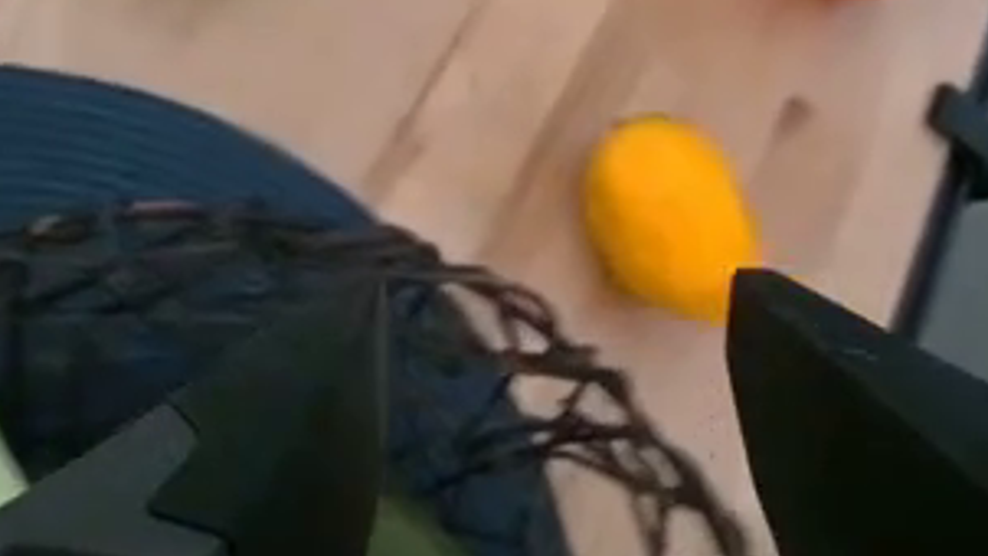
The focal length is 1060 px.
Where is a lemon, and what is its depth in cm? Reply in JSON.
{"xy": [662, 201], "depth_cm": 36.3}
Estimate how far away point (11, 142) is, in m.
0.312
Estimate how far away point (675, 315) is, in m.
0.378
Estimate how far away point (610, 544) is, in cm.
37.5
